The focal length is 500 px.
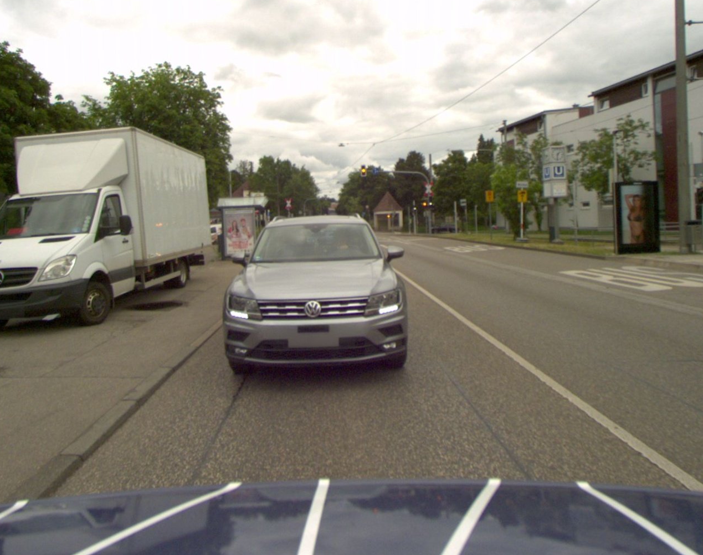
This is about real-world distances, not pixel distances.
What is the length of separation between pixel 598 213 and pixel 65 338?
4226cm

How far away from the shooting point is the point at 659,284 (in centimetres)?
1176

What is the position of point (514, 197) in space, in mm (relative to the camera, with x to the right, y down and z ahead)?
(8370, -4218, 26420)

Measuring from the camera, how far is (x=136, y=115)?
139 feet

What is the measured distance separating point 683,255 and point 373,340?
14.9m

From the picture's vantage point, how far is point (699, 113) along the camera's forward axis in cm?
3110

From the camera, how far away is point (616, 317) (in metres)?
8.64

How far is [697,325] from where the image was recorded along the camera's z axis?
7941 millimetres

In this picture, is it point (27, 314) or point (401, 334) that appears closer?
point (401, 334)

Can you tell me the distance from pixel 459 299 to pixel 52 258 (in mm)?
7402

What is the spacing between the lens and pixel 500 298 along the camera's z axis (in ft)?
34.8

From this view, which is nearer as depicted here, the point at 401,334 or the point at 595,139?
the point at 401,334

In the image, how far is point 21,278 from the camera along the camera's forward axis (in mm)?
6777

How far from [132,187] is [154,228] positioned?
1.03m

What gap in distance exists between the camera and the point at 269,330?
4.55 m

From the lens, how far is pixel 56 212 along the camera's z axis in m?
8.89

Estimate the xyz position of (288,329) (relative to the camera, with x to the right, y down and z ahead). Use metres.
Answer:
(-0.59, 0.46, 4.64)

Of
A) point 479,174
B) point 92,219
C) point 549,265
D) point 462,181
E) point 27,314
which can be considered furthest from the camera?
point 462,181

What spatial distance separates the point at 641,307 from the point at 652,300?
721 mm

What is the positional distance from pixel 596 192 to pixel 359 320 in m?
42.6

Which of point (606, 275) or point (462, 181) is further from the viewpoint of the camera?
point (462, 181)

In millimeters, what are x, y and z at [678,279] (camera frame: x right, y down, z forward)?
(7643, -4, 12346)

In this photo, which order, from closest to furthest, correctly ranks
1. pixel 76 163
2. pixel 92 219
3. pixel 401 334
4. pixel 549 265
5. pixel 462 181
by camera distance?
pixel 401 334 < pixel 92 219 < pixel 76 163 < pixel 549 265 < pixel 462 181
